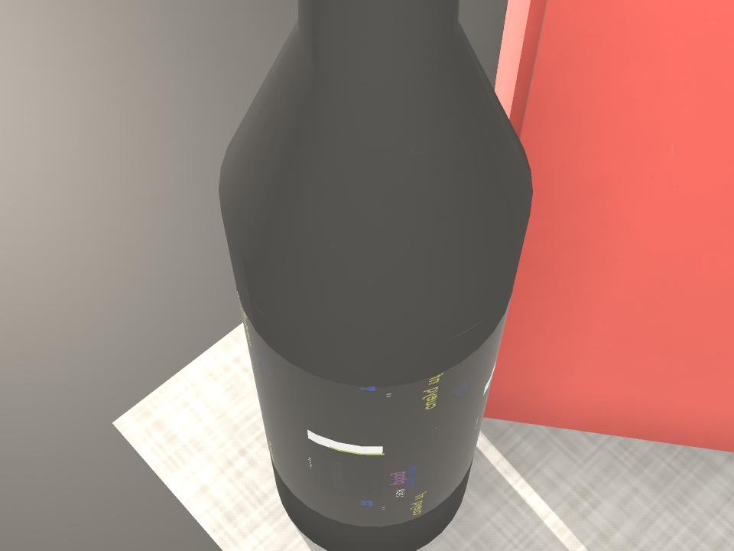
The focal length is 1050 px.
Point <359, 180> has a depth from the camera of 0.214 meters.
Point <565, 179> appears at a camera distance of 0.286 meters.
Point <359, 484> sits 0.324 meters from the camera.
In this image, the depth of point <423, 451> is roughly 0.308 meters.
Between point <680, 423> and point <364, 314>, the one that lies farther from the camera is point <680, 423>.
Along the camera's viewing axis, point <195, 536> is 0.397 meters out.
